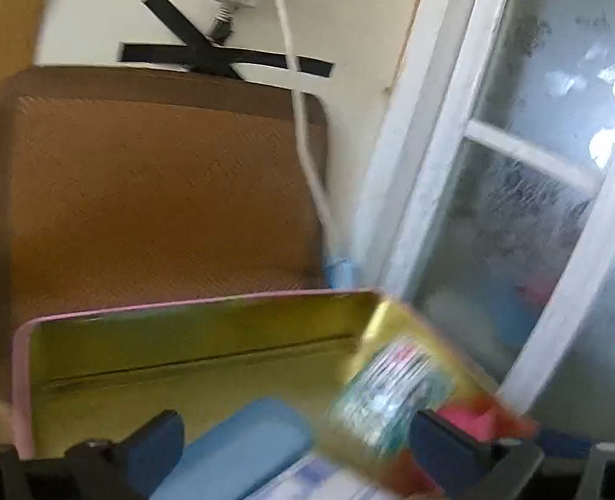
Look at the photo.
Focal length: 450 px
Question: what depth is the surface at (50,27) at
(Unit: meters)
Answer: Approximately 0.283 meters.

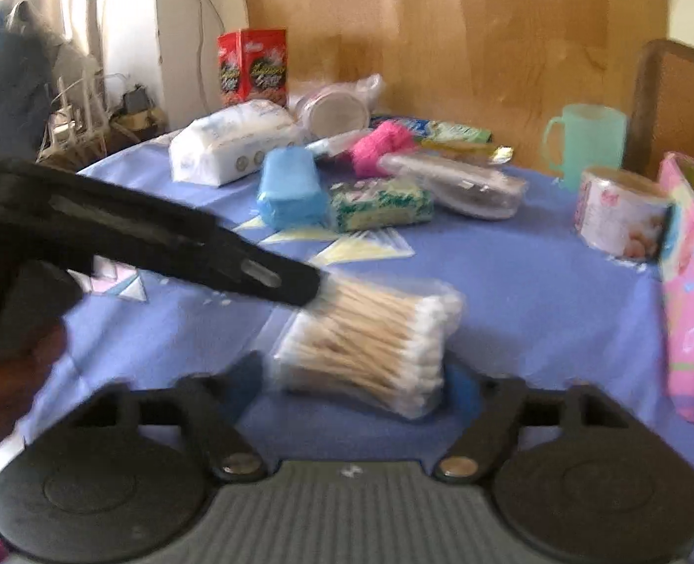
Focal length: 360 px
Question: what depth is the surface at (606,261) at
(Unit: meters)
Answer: Approximately 0.224 meters.

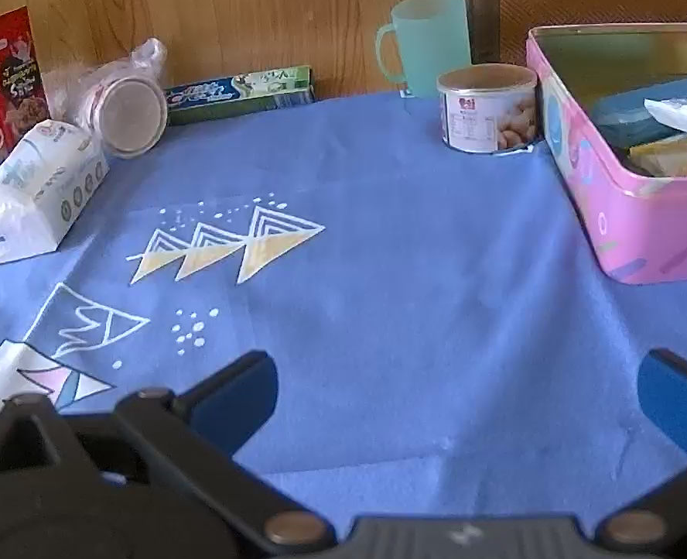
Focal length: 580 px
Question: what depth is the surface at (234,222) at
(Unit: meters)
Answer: Approximately 0.415 meters.

